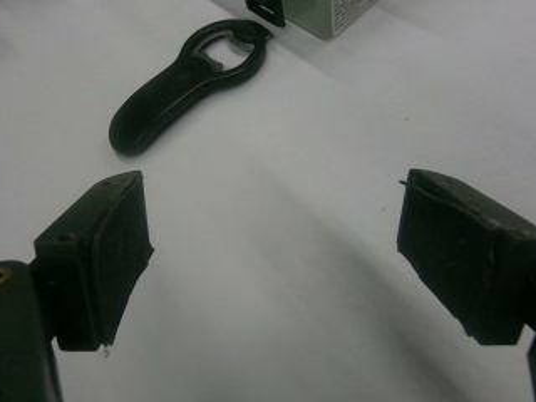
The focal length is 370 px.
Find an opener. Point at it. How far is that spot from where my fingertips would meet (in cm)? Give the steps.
Where the fingertips would meet: at (276, 222), depth ~ 11.2 cm
Opener: at (181, 79), depth ~ 18.3 cm
Forward = object depth - fingertip depth = 18.3 - 11.2 = 7.1 cm
Right of the fingertips ~ -4.2 cm
Down from the fingertips ~ -6.7 cm
Total distance = sqrt(forward**2 + right**2 + down**2) = sqrt(7.1**2 + (-4.2)**2 + (-6.7)**2) = 10.6 cm
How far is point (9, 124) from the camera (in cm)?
22.0
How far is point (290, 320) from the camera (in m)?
0.13
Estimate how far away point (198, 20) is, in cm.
21.4
